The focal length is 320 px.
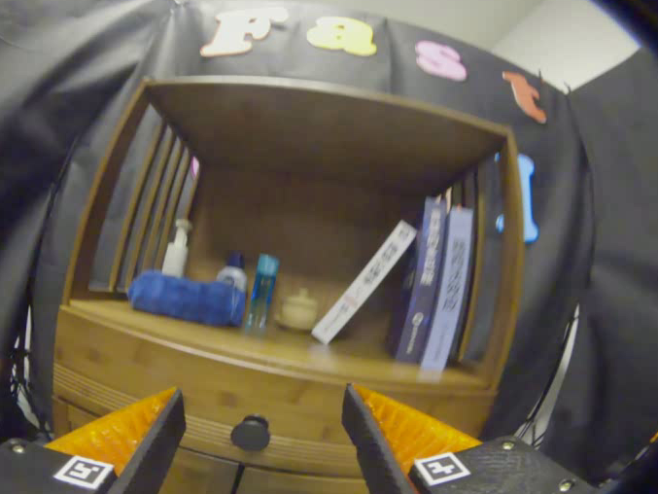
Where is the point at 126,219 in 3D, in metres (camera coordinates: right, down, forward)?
(-0.309, -0.056, 0.421)

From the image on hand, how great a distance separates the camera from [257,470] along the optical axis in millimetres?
257

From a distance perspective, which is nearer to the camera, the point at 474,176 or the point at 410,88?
the point at 474,176

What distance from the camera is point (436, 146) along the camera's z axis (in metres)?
0.474

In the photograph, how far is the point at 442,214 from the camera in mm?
460

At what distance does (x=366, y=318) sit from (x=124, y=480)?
61.7cm

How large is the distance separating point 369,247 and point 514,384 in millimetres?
646

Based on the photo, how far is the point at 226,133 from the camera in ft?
1.740

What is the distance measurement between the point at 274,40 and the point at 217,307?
1046 mm

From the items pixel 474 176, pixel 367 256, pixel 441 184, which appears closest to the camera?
pixel 474 176

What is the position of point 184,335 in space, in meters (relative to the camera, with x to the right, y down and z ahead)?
(-0.161, 0.114, 0.319)

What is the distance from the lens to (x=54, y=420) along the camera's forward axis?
23.7 cm

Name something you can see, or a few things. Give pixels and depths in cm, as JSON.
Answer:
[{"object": "knob", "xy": [251, 433], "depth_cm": 24.9}]

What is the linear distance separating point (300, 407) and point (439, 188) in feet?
1.783

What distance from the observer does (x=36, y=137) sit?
46.8cm

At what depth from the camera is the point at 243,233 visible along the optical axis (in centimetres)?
67.0

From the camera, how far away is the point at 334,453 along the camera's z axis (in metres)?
0.277
